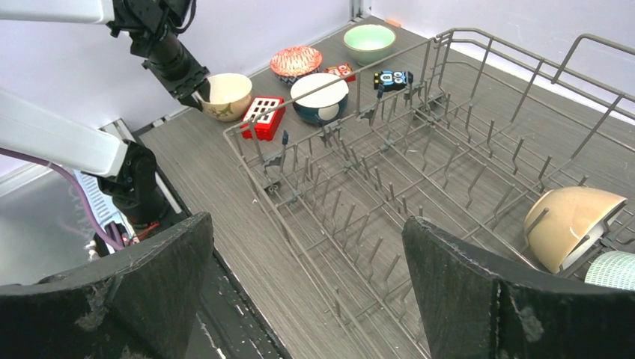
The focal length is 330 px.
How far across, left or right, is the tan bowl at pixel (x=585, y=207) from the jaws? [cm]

30.2 centimetres right

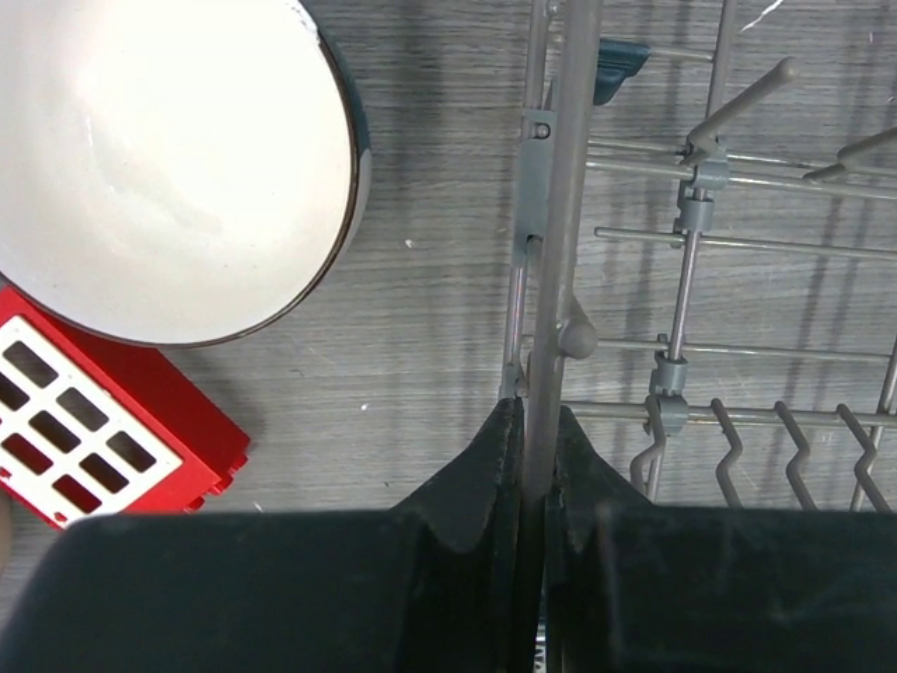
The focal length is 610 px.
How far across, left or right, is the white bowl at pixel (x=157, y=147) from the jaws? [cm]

10.1 centimetres left

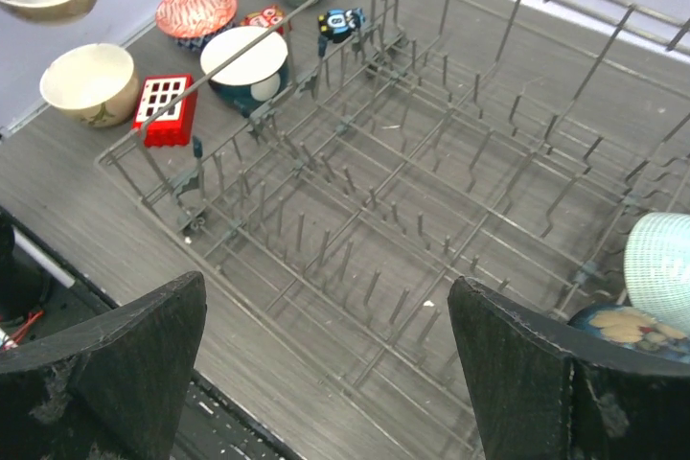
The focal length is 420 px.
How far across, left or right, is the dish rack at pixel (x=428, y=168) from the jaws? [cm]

12.0 centimetres right

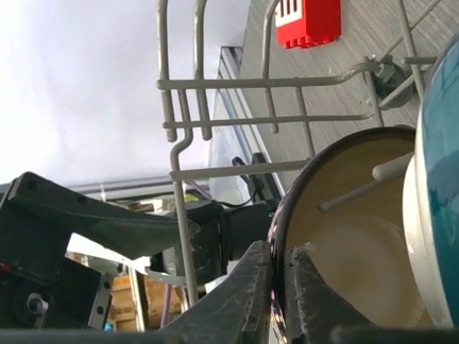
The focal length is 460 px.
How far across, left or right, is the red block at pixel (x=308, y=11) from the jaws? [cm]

2.2 centimetres right

